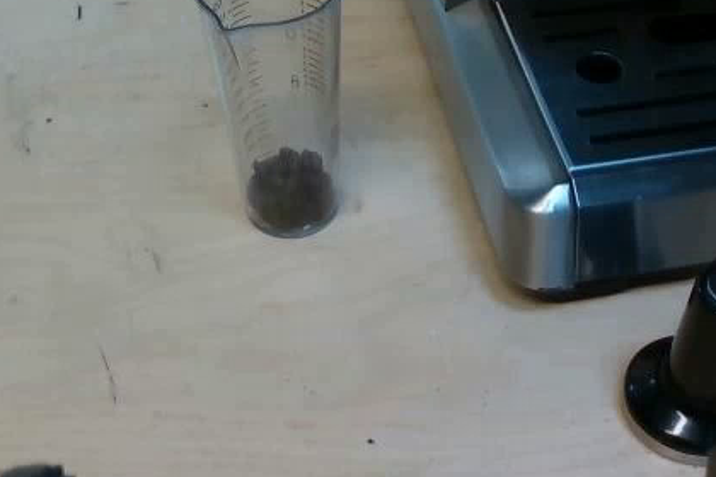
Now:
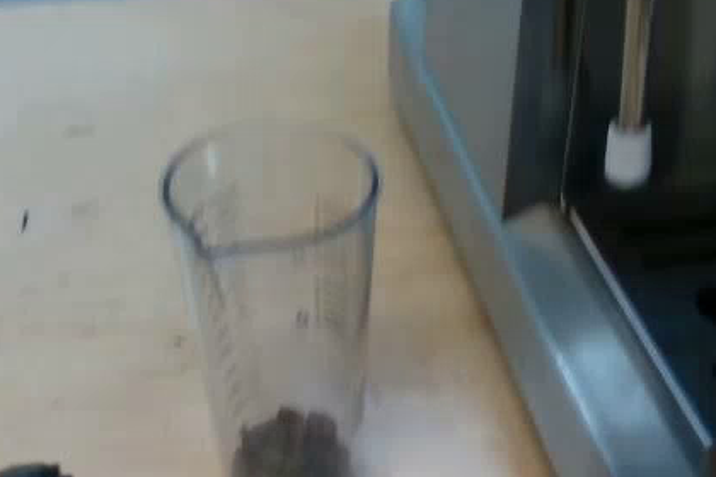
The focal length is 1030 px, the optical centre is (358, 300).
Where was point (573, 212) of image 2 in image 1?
[497, 4]
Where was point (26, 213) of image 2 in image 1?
[80, 7]
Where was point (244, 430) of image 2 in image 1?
[256, 162]
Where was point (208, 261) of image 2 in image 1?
[227, 39]
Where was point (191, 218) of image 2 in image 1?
[214, 8]
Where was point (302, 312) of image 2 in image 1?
[295, 76]
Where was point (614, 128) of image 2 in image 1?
out of view
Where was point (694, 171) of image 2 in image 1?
out of view
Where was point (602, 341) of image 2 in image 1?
[507, 97]
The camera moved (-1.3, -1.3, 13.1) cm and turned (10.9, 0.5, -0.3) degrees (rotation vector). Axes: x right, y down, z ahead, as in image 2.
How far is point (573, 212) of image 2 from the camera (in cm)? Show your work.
Match in image 1: (497, 4)
Lens distortion: small
Corrected for the turn = (497, 4) rotated by (-10.9, -0.5, 0.3) degrees = (484, 208)
Parallax in x = 484 - 573 = -89 px
Pixels from centre = 484 - 358 = 126 px
Depth = (focal length * move right - pixels from centre * move ahead) / parallax = (1030 * (-1.3) - 126 * 13.1) / (-89) = (-1339 - 1650.6) / (-89) = -2989.6 / (-89) = 33.6 cm
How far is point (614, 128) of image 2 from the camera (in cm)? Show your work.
Match in image 1: out of view, so can't triangulate
Estimated depth ≈ 29.7 cm
